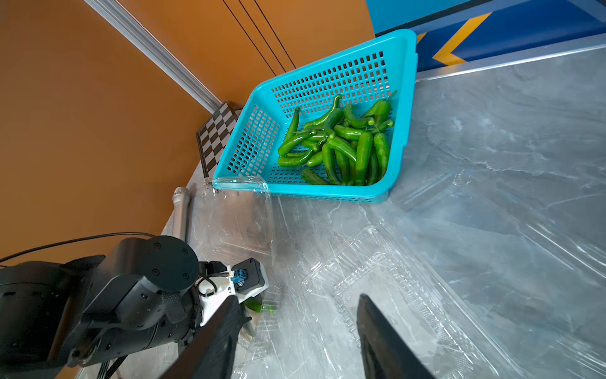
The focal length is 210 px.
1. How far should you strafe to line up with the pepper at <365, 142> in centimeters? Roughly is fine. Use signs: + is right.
11
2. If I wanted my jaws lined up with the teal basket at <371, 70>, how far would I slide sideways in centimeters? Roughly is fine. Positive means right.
13
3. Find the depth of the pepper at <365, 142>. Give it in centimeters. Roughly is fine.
34
